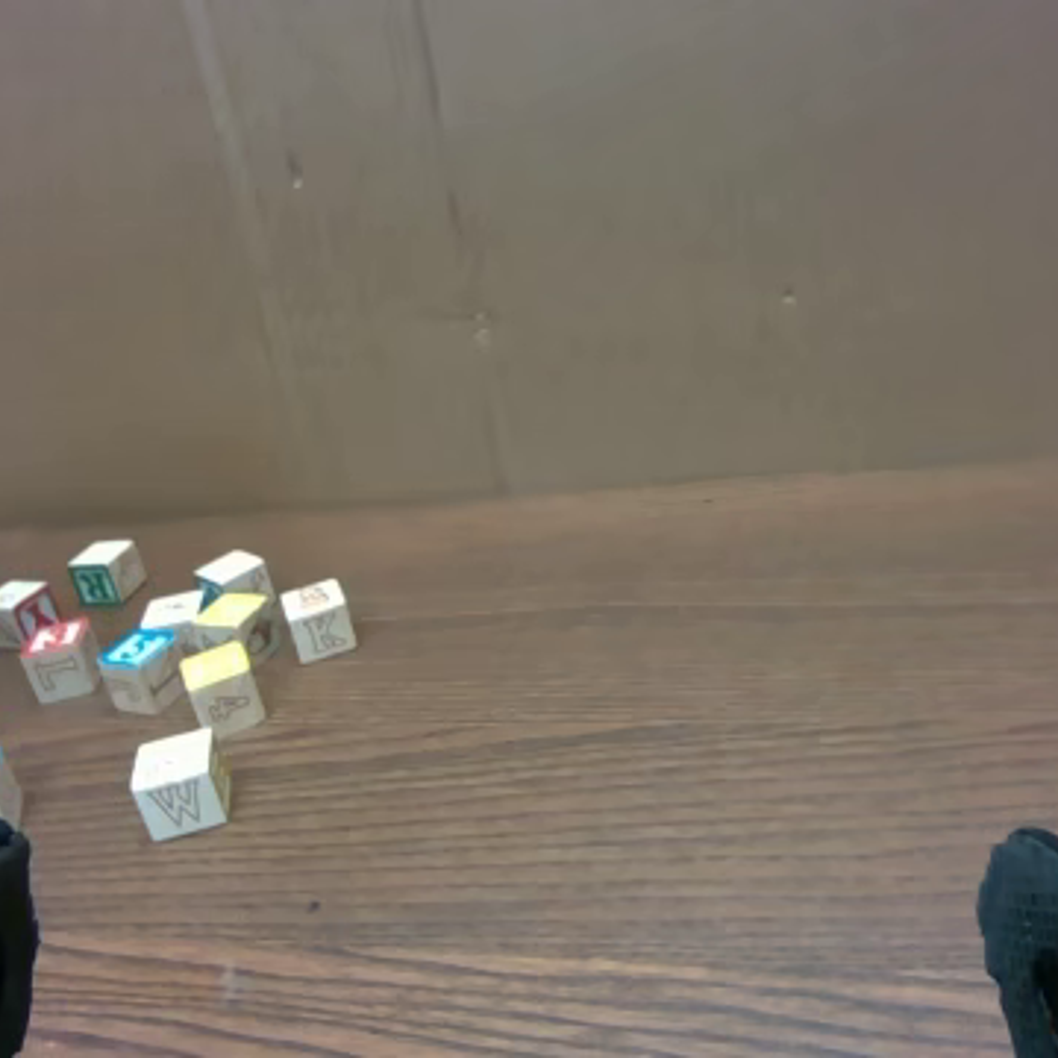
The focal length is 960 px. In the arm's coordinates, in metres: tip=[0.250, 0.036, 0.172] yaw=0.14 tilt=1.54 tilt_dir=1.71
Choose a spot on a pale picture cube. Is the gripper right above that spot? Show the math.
Pale picture cube: at (312, 603)
Going straight down, the gripper lands: below the picture
Error right in the picture ≈ -0.141 m
Error up in the picture ≈ 0.356 m
Picture right, in the arm's axes = (cos(yaw), sin(yaw)) = (cos(0.14), sin(0.14)) = (0.990, 0.140)
Picture up, in the arm's axes = (-sin(yaw), cos(yaw)) = (-0.140, 0.990)
Move = error right × picture right + error up × picture up = -0.141 × (0.990, 0.140) + 0.356 × (-0.140, 0.990) = (-0.189, 0.333) m
Target = tip + move = (0.250, 0.036) + (-0.189, 0.333) = (0.061, 0.369) m
Length of the move = √((-0.189)² + 0.333²) = 0.383 m
Lined up (within 0.02 m)? 0.383 ≥ 0.02, so no
